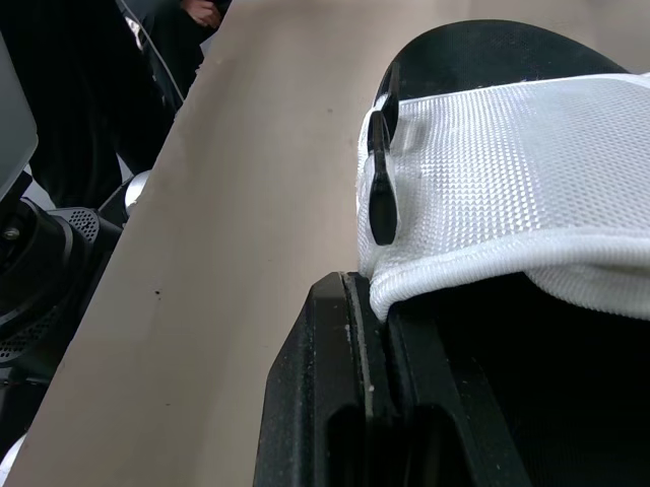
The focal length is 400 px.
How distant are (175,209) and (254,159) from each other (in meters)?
0.037

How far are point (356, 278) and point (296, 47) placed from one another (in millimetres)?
180

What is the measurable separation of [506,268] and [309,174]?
3.98 inches

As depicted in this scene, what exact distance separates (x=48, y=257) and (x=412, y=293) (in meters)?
0.265

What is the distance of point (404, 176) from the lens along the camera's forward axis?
0.086m

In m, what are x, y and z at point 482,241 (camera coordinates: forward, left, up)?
(0.065, -0.025, 0.001)

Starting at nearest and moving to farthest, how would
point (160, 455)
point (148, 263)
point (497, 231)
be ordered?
point (497, 231) < point (160, 455) < point (148, 263)

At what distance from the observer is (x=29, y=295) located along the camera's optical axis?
0.240 m

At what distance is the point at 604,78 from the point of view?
104 mm

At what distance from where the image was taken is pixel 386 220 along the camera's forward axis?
2.92 inches

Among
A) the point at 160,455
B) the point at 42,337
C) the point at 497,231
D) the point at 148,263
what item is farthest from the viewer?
the point at 42,337

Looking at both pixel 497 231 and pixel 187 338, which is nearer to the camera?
pixel 497 231

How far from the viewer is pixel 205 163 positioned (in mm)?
166

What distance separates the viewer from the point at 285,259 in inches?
5.07

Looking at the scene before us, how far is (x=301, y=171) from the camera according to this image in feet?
0.501

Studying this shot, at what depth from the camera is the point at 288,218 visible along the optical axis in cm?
13.9

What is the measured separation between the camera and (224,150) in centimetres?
16.9

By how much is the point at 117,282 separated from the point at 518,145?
5.12 inches

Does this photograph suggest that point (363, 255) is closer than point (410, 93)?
Yes

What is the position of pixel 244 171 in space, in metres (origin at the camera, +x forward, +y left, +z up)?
(0.159, 0.034, 0.030)

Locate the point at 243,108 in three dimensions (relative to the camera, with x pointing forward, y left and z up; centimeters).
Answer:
(18.6, 4.0, 6.5)

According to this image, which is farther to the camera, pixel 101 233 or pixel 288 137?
pixel 101 233
